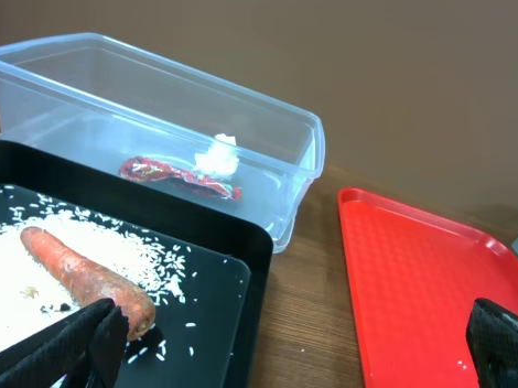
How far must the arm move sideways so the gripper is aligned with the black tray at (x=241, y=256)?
Left 5.3cm

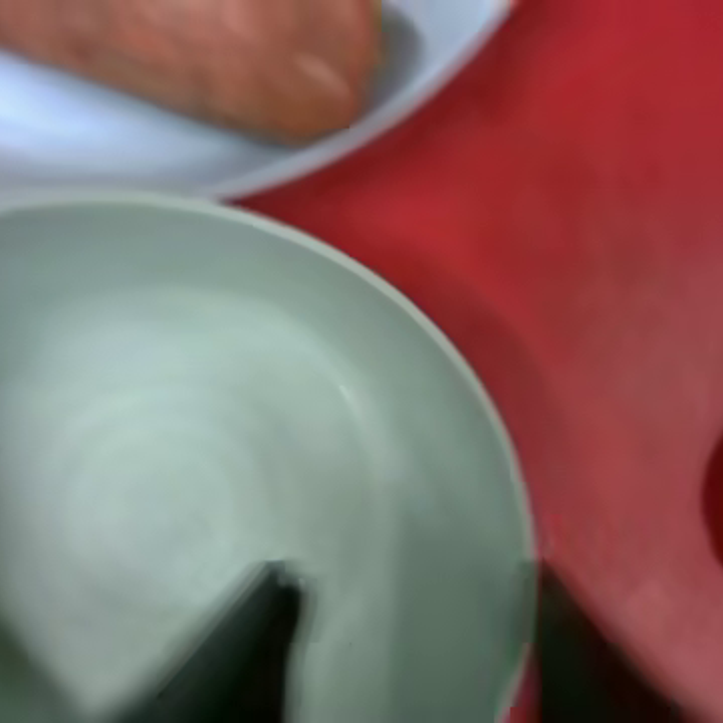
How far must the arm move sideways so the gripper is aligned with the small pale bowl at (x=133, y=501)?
Left 5.6cm

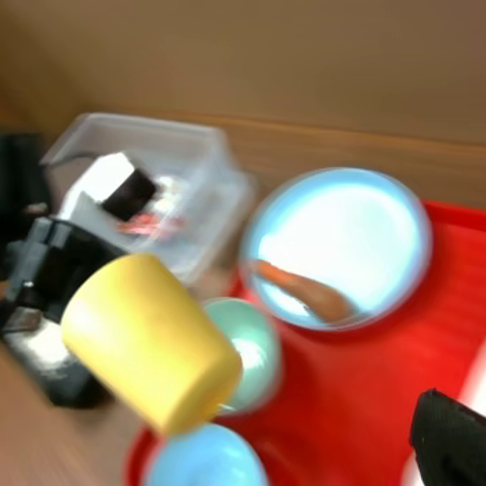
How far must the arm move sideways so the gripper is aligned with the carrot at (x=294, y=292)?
Right 9.4cm

